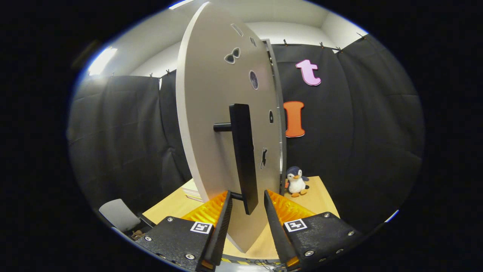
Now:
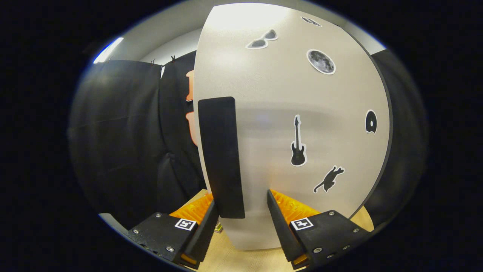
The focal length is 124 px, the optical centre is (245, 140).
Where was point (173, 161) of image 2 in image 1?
[174, 154]
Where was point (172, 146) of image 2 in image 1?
[173, 143]
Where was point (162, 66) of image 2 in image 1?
[159, 78]
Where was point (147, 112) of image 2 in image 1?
[151, 116]
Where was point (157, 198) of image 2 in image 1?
[161, 185]
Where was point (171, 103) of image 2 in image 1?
[170, 108]
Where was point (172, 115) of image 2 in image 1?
[171, 118]
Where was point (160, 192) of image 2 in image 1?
[164, 180]
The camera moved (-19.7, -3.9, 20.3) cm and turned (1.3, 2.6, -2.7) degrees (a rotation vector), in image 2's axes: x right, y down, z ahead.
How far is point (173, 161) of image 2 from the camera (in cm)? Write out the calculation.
In image 1: (174, 154)
Lens distortion: too large to triangulate
Estimated depth ≈ 87.5 cm
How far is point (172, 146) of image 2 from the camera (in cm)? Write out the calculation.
In image 1: (173, 143)
Lens distortion: too large to triangulate
Estimated depth ≈ 86.5 cm
